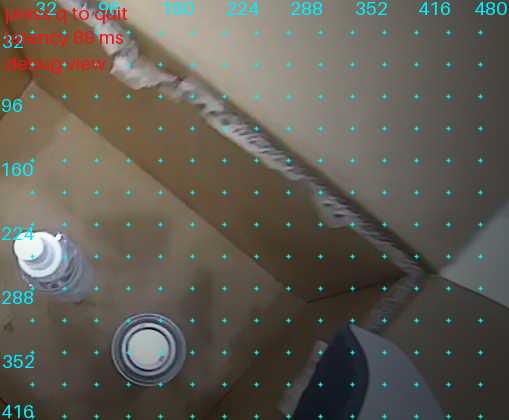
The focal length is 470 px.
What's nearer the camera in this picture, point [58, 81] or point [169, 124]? point [169, 124]
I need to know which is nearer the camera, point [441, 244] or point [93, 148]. point [441, 244]
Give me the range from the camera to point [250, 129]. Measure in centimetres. 24.7
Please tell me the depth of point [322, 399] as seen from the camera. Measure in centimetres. 9.5
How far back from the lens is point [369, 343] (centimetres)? 10.0
